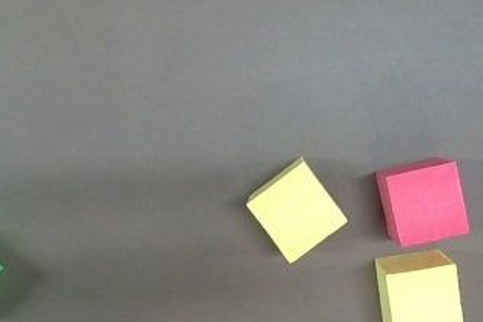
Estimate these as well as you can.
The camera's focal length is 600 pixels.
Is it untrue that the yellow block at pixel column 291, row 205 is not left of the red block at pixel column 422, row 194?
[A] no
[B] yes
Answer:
B
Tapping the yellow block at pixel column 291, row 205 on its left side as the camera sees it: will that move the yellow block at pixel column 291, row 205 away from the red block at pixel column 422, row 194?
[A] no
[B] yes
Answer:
A
